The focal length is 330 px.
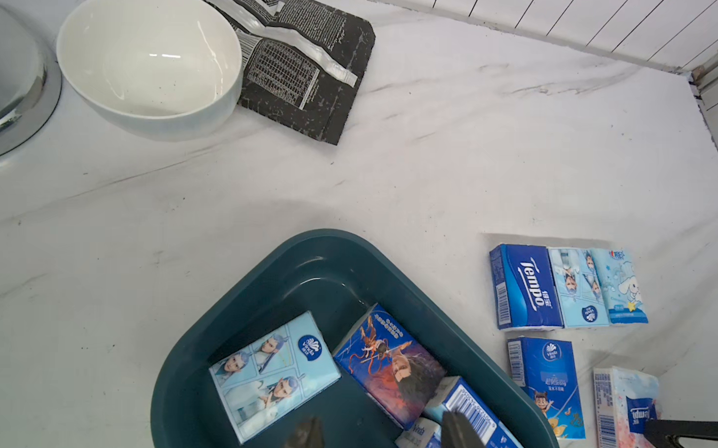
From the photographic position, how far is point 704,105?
555 mm

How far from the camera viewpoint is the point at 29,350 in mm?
223

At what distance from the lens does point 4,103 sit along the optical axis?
0.261m

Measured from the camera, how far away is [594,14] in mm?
487

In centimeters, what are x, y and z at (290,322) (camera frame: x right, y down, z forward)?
(-4.7, 6.6, 23.5)

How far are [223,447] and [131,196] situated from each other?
0.626ft

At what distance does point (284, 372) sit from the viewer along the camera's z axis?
22.0cm

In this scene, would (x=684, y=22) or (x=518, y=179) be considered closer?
(x=518, y=179)

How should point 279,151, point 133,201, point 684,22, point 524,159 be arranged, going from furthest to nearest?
point 684,22 → point 524,159 → point 279,151 → point 133,201

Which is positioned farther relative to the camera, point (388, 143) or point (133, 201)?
point (388, 143)

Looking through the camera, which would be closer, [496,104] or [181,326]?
[181,326]

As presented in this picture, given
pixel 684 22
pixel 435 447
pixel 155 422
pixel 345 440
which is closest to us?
pixel 155 422

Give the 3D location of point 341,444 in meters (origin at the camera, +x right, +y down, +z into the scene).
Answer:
(-0.012, 0.151, 0.236)

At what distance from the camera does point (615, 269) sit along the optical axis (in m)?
0.315

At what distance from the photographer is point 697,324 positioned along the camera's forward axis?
35.4 centimetres

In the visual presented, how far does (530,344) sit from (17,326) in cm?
37.5

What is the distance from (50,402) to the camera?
21.6 cm

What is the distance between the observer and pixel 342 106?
33.5 centimetres

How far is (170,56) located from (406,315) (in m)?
0.288

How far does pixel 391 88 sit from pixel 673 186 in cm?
39.6

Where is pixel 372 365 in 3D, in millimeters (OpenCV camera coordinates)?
(10, 95, 233)

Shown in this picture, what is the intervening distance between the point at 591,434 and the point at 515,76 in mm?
385

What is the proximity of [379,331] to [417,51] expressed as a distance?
0.315 metres
